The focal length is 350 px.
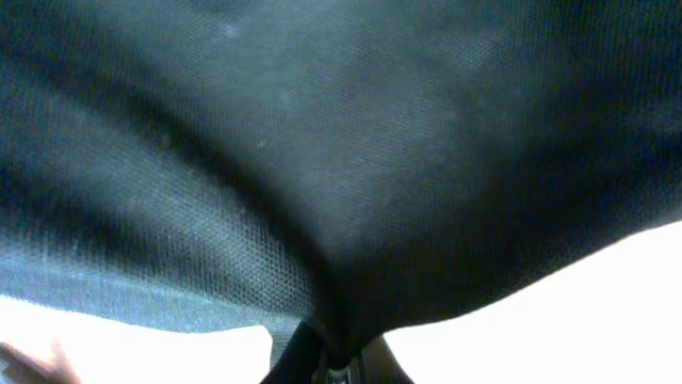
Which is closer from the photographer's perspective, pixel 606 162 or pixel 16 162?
pixel 606 162

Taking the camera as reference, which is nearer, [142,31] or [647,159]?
[647,159]

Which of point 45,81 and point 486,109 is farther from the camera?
point 45,81

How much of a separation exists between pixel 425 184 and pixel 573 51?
0.064m

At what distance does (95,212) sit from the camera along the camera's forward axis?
149 millimetres

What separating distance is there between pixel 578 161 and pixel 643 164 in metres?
0.017

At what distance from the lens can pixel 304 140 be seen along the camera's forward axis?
0.146 meters

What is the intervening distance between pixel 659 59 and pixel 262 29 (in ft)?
0.444

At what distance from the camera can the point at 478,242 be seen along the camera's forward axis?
12.4cm

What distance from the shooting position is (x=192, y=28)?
0.149 metres

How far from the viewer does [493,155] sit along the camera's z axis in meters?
0.126

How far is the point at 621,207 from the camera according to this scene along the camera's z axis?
107mm

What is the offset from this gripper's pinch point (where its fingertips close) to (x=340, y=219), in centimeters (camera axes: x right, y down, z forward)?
(0.1, -2.3, 4.2)

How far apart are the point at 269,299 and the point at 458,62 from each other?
110mm

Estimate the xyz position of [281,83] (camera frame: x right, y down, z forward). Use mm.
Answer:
(-24, -45, 147)

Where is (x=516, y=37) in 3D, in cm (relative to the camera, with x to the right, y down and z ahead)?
(6.0, -5.1, 11.5)

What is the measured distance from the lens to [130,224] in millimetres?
147

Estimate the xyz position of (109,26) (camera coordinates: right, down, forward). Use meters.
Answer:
(-0.104, -0.075, 0.156)

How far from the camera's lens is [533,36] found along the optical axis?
0.372 ft

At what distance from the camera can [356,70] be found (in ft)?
0.448

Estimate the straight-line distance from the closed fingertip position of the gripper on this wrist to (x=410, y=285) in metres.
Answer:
0.042

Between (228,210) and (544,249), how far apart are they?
11.6 centimetres

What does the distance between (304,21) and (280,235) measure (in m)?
0.084

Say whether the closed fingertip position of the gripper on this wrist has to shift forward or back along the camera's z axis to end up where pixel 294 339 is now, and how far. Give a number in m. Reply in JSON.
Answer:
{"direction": "back", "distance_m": 0.027}

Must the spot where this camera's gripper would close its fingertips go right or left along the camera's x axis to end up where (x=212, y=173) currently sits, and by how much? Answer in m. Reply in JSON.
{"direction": "left", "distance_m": 0.052}
